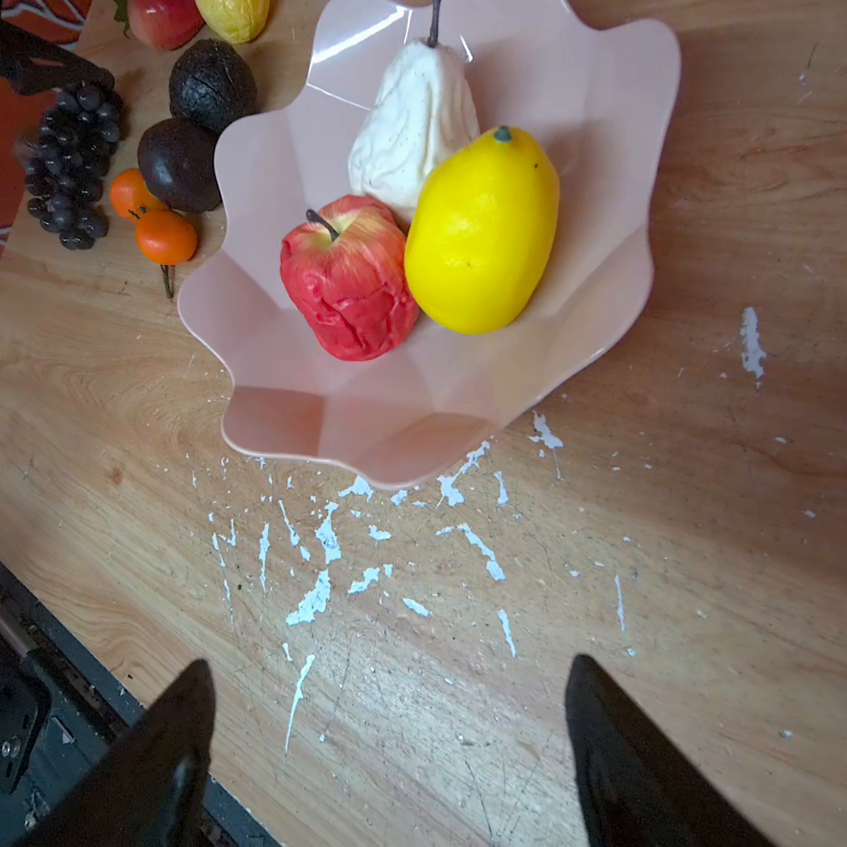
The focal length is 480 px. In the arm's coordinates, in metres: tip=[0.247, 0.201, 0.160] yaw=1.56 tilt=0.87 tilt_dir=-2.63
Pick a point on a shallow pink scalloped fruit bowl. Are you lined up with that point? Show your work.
Shallow pink scalloped fruit bowl: at (390, 425)
Spot straight below the gripper: (550, 601)
Gap right in the picture ≈ -0.060 m
Gap up in the picture ≈ 0.076 m
Picture right, in the arm's axes = (cos(yaw), sin(yaw)) = (cos(1.56), sin(1.56)) = (0.011, 1.000)
Picture up, in the arm's axes = (-sin(yaw), cos(yaw)) = (-1.000, 0.011)
Move = gap right * picture right + gap up * picture up = -0.060 * (0.011, 1.000) + 0.076 * (-1.000, 0.011) = (-0.077, -0.059) m
Target = tip + move = (0.247, 0.201) + (-0.077, -0.059) = (0.170, 0.142) m
Distance to move = sqrt((-0.077)^2 + (-0.059)^2) = 0.097 m
Lined up (within 0.02 m)? 0.097 >= 0.02, so no
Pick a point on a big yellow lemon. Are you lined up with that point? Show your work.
Big yellow lemon: at (478, 235)
Spot straight below the gripper: (550, 601)
Gap right in the picture ≈ 0.005 m, ignoring height (the point only appears left of the landing spot because of the viewpoint)
Gap up in the picture ≈ 0.128 m
Picture right, in the arm's axes = (cos(yaw), sin(yaw)) = (cos(1.56), sin(1.56)) = (0.011, 1.000)
Picture up, in the arm's axes = (-sin(yaw), cos(yaw)) = (-1.000, 0.011)
Move = gap right * picture right + gap up * picture up = 0.005 * (0.011, 1.000) + 0.128 * (-1.000, 0.011) = (-0.128, 0.006) m
Target = tip + move = (0.247, 0.201) + (-0.128, 0.006) = (0.119, 0.207) m
Distance to move = sqrt((-0.128)^2 + 0.006^2) = 0.128 m
Lined up (within 0.02 m)? 0.128 >= 0.02, so no
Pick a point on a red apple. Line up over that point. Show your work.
Red apple: at (346, 286)
Spot straight below the gripper: (550, 601)
Gap right in the picture ≈ -0.062 m
Gap up in the picture ≈ 0.131 m
Picture right, in the arm's axes = (cos(yaw), sin(yaw)) = (cos(1.56), sin(1.56)) = (0.011, 1.000)
Picture up, in the arm's axes = (-sin(yaw), cos(yaw)) = (-1.000, 0.011)
Move = gap right * picture right + gap up * picture up = -0.062 * (0.011, 1.000) + 0.131 * (-1.000, 0.011) = (-0.132, -0.061) m
Target = tip + move = (0.247, 0.201) + (-0.132, -0.061) = (0.115, 0.140) m
Distance to move = sqrt((-0.132)^2 + (-0.061)^2) = 0.145 m
Lined up before moving (within 0.02 m)? 0.145 >= 0.02, so no
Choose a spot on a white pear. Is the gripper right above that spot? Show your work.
White pear: at (411, 140)
Spot straight below the gripper: (550, 601)
Gap right in the picture ≈ -0.026 m
Gap up in the picture ≈ 0.189 m
Picture right, in the arm's axes = (cos(yaw), sin(yaw)) = (cos(1.56), sin(1.56)) = (0.011, 1.000)
Picture up, in the arm's axes = (-sin(yaw), cos(yaw)) = (-1.000, 0.011)
Move = gap right * picture right + gap up * picture up = -0.026 * (0.011, 1.000) + 0.189 * (-1.000, 0.011) = (-0.189, -0.024) m
Target = tip + move = (0.247, 0.201) + (-0.189, -0.024) = (0.058, 0.177) m
Distance to move = sqrt((-0.189)^2 + (-0.024)^2) = 0.191 m
Lined up (within 0.02 m)? 0.191 >= 0.02, so no
